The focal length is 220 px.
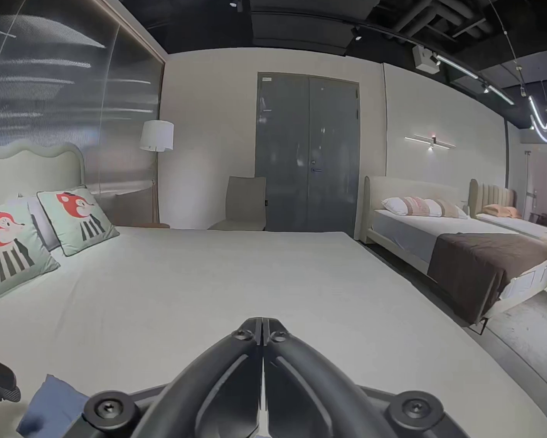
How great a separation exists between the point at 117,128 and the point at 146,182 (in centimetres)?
84.5

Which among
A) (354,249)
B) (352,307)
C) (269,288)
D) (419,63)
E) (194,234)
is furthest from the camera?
(419,63)

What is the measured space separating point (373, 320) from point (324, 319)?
0.133 metres

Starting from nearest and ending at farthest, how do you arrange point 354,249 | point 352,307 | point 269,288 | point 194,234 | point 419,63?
point 352,307 → point 269,288 → point 354,249 → point 194,234 → point 419,63

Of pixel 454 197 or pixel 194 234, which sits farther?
pixel 454 197

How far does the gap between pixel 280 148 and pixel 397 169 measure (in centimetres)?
177.0

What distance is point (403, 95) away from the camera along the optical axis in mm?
2672

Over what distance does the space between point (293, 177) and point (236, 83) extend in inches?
59.91

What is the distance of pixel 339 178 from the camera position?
2914mm

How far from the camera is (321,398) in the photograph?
5.3cm

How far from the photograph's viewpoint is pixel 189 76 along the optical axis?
2.544 m

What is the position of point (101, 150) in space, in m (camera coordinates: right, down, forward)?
(-1.580, -0.641, 1.548)

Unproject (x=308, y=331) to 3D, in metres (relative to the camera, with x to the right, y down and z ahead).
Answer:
(0.082, 0.258, 0.460)

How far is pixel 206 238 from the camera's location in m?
1.178

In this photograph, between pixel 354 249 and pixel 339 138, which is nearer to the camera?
pixel 354 249

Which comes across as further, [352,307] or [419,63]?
[419,63]

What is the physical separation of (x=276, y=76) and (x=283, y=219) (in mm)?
1993

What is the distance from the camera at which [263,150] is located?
9.176 ft

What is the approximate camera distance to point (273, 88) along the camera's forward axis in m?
2.643

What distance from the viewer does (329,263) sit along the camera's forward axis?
88.2 centimetres

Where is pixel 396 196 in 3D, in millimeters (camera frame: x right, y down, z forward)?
(1688, -322, 2706)

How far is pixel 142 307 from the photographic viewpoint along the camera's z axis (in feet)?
1.606

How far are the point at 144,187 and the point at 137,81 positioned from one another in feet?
4.389
